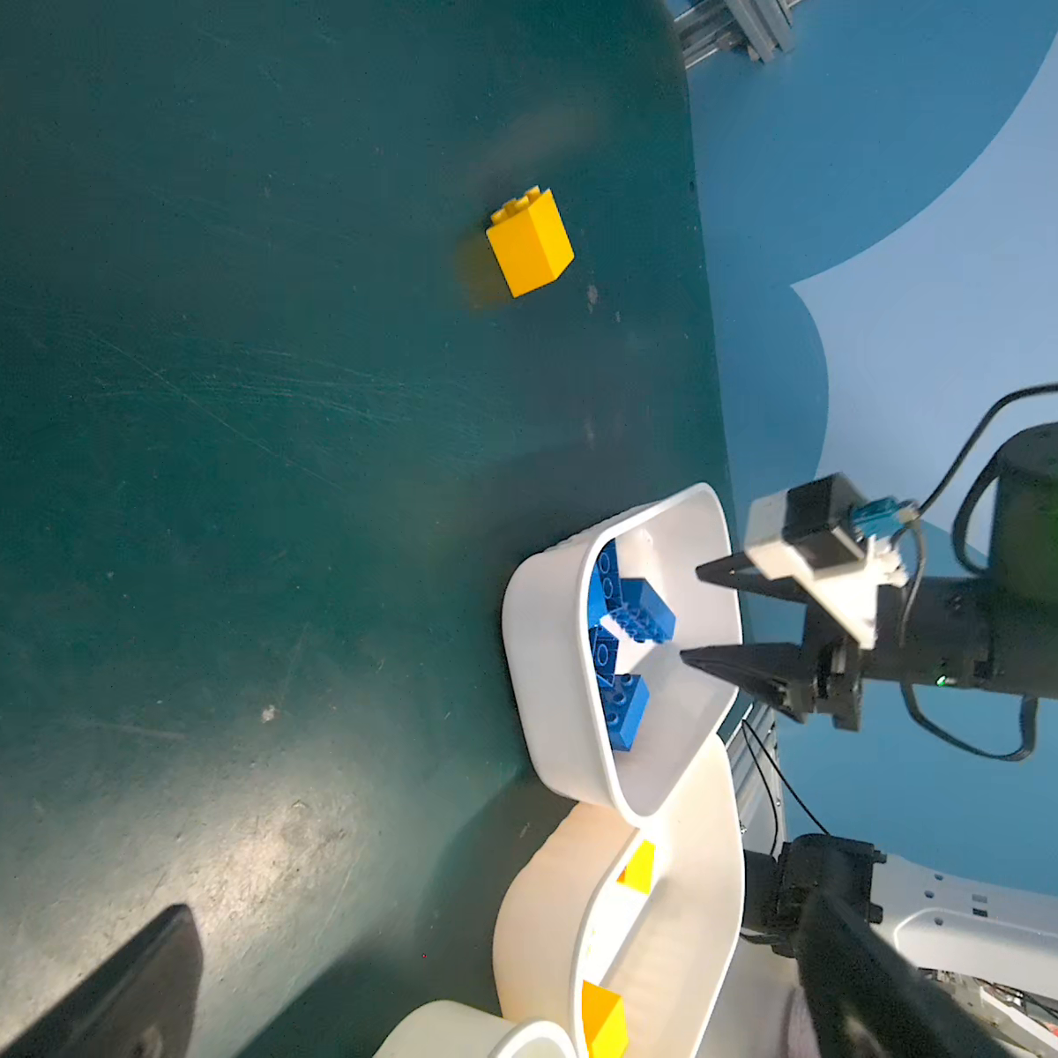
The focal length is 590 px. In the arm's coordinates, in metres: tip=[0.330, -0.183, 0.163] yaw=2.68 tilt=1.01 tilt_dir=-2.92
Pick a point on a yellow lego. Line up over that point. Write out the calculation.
Yellow lego: pixel (525, 236)
Where the gripper would land: (120, 781)
Gap right in the image ≈ 0.183 m
Gap up in the image ≈ 0.254 m
Image right, in the arm's axes = (cos(yaw), sin(yaw)) = (cos(2.68), sin(2.68)) = (-0.895, 0.445)
Image up, in the arm's axes = (-sin(yaw), cos(yaw)) = (-0.445, -0.895)
Move = gap right × image right + gap up × image up = 0.183 × (-0.895, 0.445) + 0.254 × (-0.445, -0.895) = (-0.277, -0.146) m
Target = tip + move = (0.330, -0.183) + (-0.277, -0.146) = (0.053, -0.329) m
Distance to move = √((-0.277)² + (-0.146)²) = 0.313 m
Lined up already (within 0.02 m)? 0.313 ≥ 0.02, so no
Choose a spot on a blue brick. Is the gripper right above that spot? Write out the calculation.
Blue brick: pixel (644, 614)
Where the gripper would land: (120, 781)
Gap right in the image ≈ 0.322 m
Gap up in the image ≈ 0.055 m
Image right, in the arm's axes = (cos(yaw), sin(yaw)) = (cos(2.68), sin(2.68)) = (-0.895, 0.445)
Image up, in the arm's axes = (-sin(yaw), cos(yaw)) = (-0.445, -0.895)
Move = gap right × image right + gap up × image up = 0.322 × (-0.895, 0.445) + 0.055 × (-0.445, -0.895) = (-0.313, 0.094) m
Target = tip + move = (0.330, -0.183) + (-0.313, 0.094) = (0.017, -0.089) m
Distance to move = √((-0.313)² + 0.094²) = 0.327 m
Lined up (within 0.02 m)? 0.327 ≥ 0.02, so no
